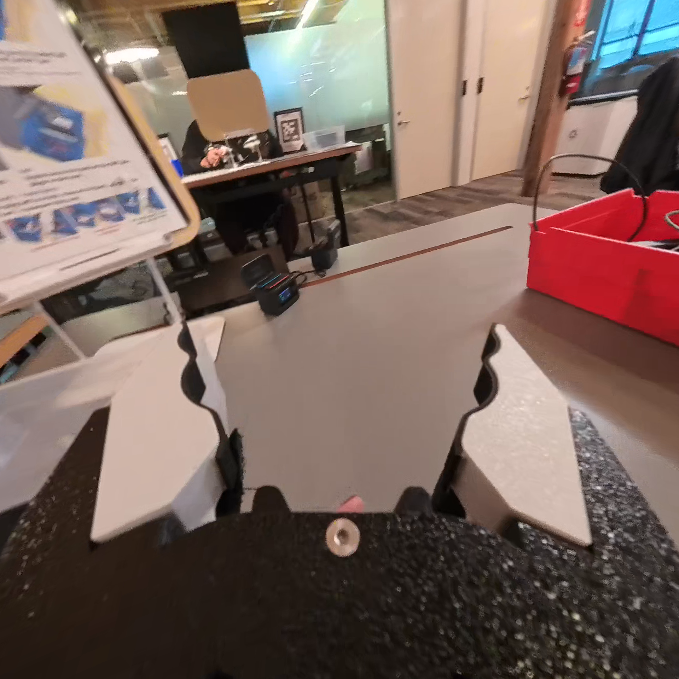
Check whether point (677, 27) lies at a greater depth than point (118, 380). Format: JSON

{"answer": true}

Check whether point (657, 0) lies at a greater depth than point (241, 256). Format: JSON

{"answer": true}

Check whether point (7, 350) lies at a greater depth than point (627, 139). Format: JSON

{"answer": false}

